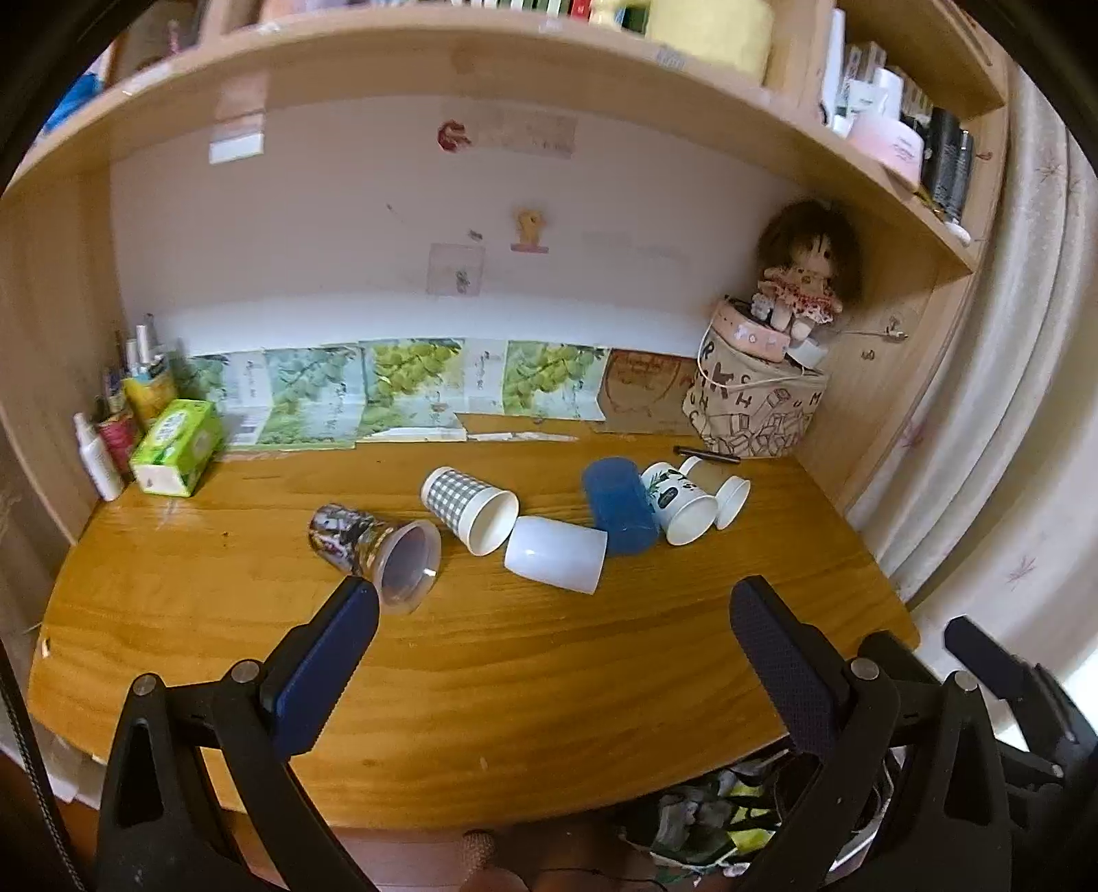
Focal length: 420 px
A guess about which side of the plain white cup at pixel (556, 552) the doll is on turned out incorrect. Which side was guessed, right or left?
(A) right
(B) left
B
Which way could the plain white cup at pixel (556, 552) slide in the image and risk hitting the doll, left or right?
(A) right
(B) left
A
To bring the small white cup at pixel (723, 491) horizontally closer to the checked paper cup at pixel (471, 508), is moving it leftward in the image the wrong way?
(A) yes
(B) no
B
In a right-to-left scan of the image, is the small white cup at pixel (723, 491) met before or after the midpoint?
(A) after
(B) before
B
